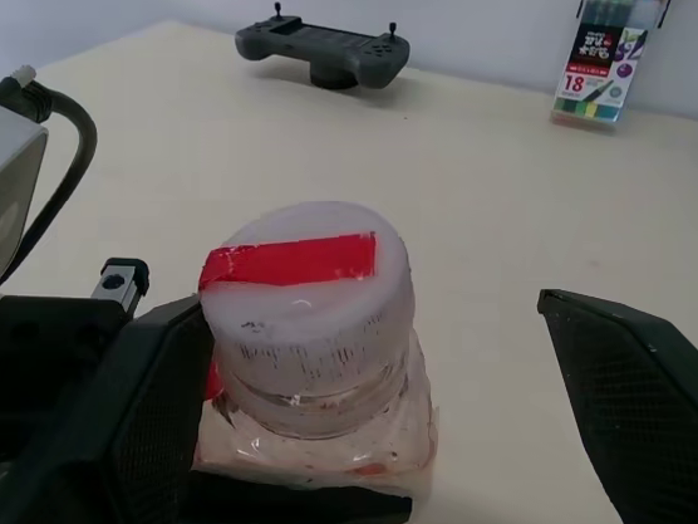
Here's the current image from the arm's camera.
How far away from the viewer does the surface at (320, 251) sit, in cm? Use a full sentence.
Relative to the camera, the surface at (320, 251) sits at a depth of 9.0 centimetres.

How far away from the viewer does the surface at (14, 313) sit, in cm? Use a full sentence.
Relative to the camera, the surface at (14, 313) sits at a depth of 10.2 centimetres.

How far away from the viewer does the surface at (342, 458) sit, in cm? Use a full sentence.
Relative to the camera, the surface at (342, 458) sits at a depth of 9.8 centimetres.

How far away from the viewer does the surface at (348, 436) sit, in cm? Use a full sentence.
Relative to the camera, the surface at (348, 436) sits at a depth of 9.8 centimetres.

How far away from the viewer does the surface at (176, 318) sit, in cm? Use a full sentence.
Relative to the camera, the surface at (176, 318) sits at a depth of 7.7 centimetres.

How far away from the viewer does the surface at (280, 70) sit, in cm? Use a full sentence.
Relative to the camera, the surface at (280, 70) sits at a depth of 64.5 centimetres.

